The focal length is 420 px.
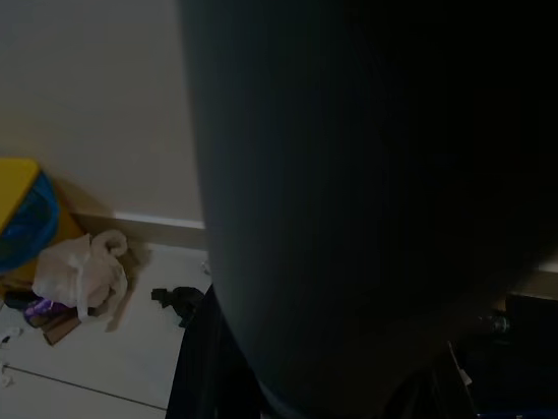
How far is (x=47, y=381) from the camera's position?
0.87 metres

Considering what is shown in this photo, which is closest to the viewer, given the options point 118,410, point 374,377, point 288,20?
point 288,20

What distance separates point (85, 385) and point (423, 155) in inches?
38.51

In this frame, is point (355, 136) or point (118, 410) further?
point (118, 410)

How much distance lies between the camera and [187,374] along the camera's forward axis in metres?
0.07

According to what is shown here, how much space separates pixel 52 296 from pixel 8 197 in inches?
8.90

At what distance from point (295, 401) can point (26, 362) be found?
1046 mm

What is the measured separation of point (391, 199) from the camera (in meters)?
0.05

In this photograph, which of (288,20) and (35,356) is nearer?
(288,20)

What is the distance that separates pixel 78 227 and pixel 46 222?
0.383ft

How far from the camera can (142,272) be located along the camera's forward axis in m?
0.99

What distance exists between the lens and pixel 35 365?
0.90 metres

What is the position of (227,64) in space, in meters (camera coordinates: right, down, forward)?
(-0.006, -0.016, 0.046)

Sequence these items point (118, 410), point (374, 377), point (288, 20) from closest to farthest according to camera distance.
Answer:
1. point (288, 20)
2. point (374, 377)
3. point (118, 410)

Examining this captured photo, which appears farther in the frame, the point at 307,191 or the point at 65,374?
the point at 65,374

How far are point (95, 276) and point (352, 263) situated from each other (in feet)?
3.17

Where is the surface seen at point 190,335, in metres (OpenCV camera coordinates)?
(-0.016, 0.022, 0.074)

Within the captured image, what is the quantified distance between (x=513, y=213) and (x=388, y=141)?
0.69 inches

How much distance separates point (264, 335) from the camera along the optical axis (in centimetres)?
6.1

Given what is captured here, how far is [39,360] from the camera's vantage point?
2.958ft

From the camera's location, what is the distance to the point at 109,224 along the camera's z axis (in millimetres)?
1014

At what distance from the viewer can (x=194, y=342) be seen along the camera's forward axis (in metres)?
0.07

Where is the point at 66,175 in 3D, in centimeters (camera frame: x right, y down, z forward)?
(-47.1, -7.6, 91.3)
